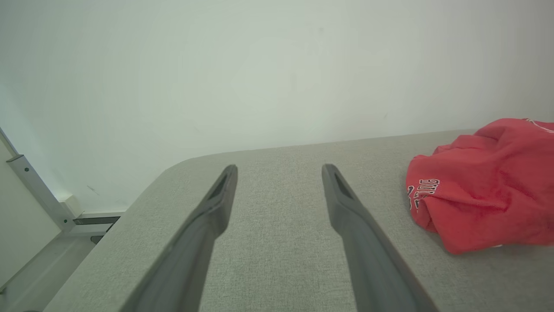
Question: Compare the garment at 484,184 with the point at 52,268: which one is closer to the camera?
Answer: The garment at 484,184, I think.

Question: i need the depth for the point at 447,297
Use inches.
Answer: About 7.5 inches from the camera.

Question: The point at 123,284 and the point at 67,268: which is further from the camera?
Answer: The point at 67,268 is more distant.

Question: Camera-to-point at 174,222 range (inches)?
Answer: Looks like 12.7 inches.

Question: depth from camera for the point at 140,214
Use inches.
Answer: Roughly 14.2 inches from the viewpoint.

Question: Give me the depth of the point at 214,16. Use inches.
Answer: Looks like 21.1 inches.

